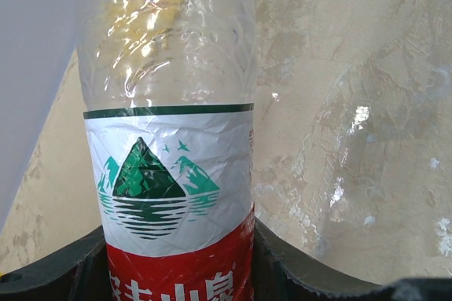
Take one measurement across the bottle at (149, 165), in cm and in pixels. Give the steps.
Real size ~ 4.9 cm
Endpoints: (93, 165), (251, 165)
Size in the image = 251 - 93 = 158 px
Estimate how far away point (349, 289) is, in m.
0.062
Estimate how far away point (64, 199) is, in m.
0.502
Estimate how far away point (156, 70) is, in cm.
7.9
